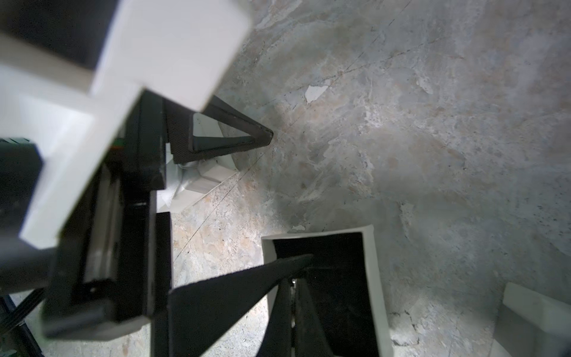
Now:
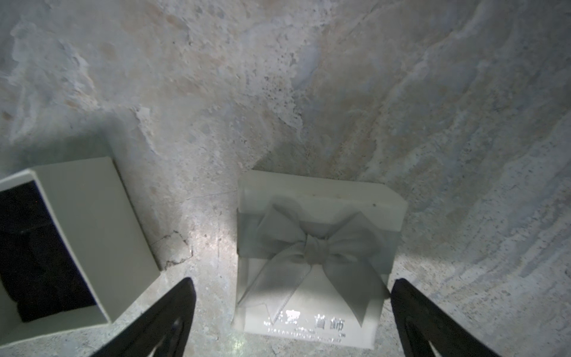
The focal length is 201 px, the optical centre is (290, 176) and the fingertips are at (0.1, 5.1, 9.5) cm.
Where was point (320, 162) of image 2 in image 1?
out of view
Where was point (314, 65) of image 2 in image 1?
out of view
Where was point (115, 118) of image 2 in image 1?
[382, 205]
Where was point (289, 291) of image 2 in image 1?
out of view
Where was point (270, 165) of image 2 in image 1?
[533, 284]
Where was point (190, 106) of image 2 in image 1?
[452, 211]
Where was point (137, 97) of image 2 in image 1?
[406, 195]
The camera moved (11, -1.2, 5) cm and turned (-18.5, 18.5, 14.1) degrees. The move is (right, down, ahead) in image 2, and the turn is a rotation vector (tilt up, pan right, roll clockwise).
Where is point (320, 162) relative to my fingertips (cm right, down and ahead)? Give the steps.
In image 1: out of view, so can't triangulate
Depth by eye: about 10.9 cm
Right of the camera = (x - centre x) * depth / focal length = (320 - 290) * 10.9 / 201 = 1.6 cm
Down from the camera = (y - centre y) * depth / focal length = (162 - 176) * 10.9 / 201 = -0.8 cm
From the fingertips = (right, down, depth) - fingertips = (1.6, -0.8, 10.9) - (0.1, 5.1, 9.5) = (1.5, -5.9, 1.4) cm
Is that point where the fingertips would close? no
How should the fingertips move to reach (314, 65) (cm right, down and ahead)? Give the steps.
In image 1: out of view, so can't triangulate
Depth by eye: about 10.0 cm
Right of the camera: about 1.2 cm
Down from the camera: about -5.1 cm
From the fingertips = (right, down, depth) - fingertips = (1.2, -5.1, 10.0) - (0.1, 5.1, 9.5) = (1.1, -10.2, 0.5) cm
Is that point where the fingertips would close? no
